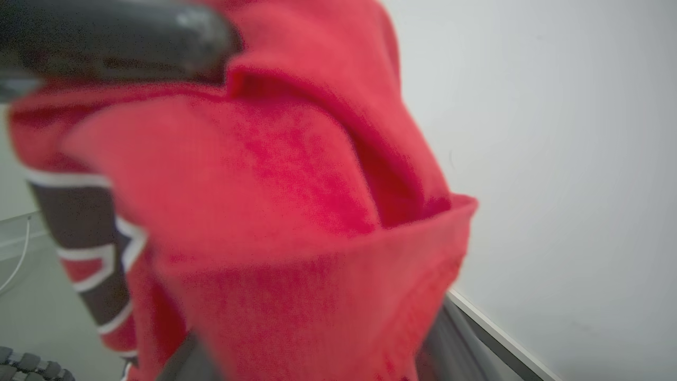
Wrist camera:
Query: Guess how far the spot at pixel (423,48) is from the lens.
1: 89.6 cm
2: 54.5 cm
3: 20.2 cm
4: 33.2 cm
Result: 2: 54.5 cm
Query: From the spot at pixel (528,318), how far is the spot at pixel (477,137)?
1: 305.2 cm
2: 39.8 cm
3: 154.7 cm
4: 78.4 cm
Result: 2: 39.8 cm
Query: Please report the distance between the lens and the spot at pixel (528,318).
1: 79.1 cm
2: 35.7 cm
3: 53.1 cm
Result: 3: 53.1 cm
Query: Tell me the distance from the camera to the spot at pixel (592,187).
1: 141.8 cm
2: 74.1 cm
3: 38.7 cm
Result: 3: 38.7 cm
Query: How far is the spot at pixel (592,187) away from the spot at pixel (523,317)?
1: 58.7 cm
2: 30.8 cm
3: 8.5 cm
4: 16.2 cm
Result: 2: 30.8 cm
